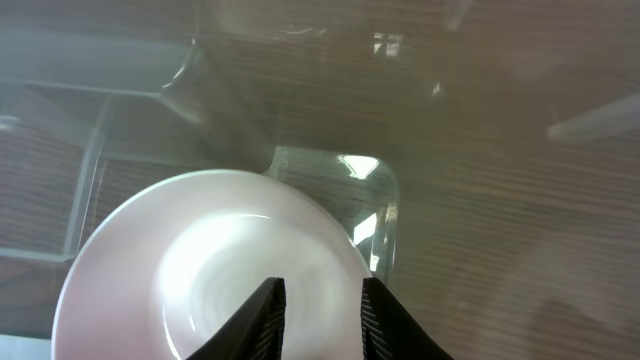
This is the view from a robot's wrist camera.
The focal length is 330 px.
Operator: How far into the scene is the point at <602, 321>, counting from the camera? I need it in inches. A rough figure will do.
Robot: The depth is 7 in.
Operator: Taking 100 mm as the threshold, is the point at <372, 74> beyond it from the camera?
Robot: yes
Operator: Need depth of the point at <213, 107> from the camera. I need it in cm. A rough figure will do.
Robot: Somewhere near 19 cm.
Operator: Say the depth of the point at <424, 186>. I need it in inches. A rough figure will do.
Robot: Around 7 in.
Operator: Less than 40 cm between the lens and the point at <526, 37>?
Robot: yes
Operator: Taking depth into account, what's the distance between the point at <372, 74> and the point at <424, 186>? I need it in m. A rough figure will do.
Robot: 0.07 m
